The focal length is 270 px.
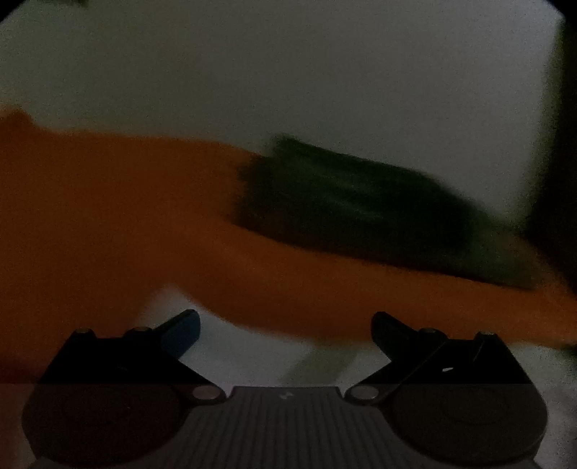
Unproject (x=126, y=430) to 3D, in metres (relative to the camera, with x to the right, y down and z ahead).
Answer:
(-0.036, 0.039, 0.044)

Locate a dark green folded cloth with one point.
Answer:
(360, 206)

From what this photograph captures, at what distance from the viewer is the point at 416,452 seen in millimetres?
41

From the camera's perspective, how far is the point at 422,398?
56 millimetres

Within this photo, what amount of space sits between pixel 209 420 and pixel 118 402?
2.5cm

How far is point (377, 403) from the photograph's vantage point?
57 millimetres

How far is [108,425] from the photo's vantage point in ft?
0.142

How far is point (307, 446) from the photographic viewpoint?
0.151 ft

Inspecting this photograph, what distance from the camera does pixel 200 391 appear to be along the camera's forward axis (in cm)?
6.0

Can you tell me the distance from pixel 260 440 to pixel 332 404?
0.020 metres

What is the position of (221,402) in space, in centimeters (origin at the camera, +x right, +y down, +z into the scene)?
(-1.7, 3.6, 5.9)

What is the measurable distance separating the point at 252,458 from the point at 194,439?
0.013 metres

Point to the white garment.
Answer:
[252,357]

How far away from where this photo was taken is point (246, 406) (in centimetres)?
5.7

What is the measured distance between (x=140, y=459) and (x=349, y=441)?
0.043m

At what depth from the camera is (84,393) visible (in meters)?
0.051

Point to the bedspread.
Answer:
(108, 217)

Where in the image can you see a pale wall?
[288,72]
